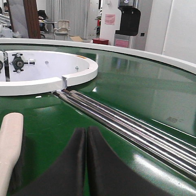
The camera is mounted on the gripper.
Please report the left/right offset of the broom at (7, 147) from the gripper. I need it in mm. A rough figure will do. 113 mm to the left
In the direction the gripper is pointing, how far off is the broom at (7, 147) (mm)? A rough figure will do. 151 mm
